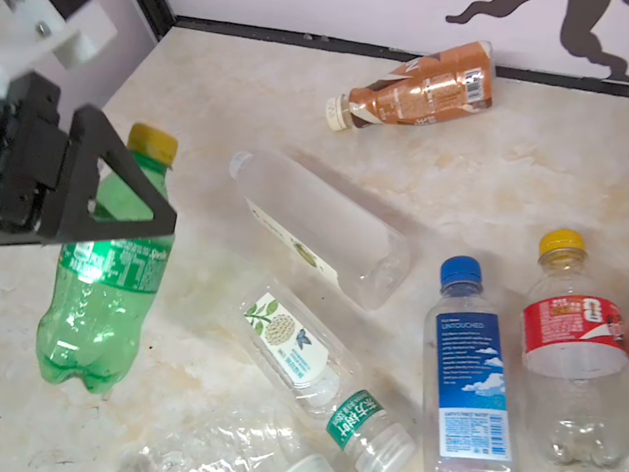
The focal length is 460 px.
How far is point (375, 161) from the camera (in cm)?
47.2
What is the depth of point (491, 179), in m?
0.428
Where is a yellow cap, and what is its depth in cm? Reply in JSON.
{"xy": [151, 143], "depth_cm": 28.5}
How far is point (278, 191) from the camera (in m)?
0.419
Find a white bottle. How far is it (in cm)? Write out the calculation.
Location: (355, 270)
Edges: (292, 250), (340, 192)
Size in pixels = sqrt((340 - 292)^2 + (250 - 192)^2) = 75 px
Physical size ≈ 6.3 cm
Depth = focal length * physical size / size in pixels = 460 * 6.3 / 75 = 38.6 cm
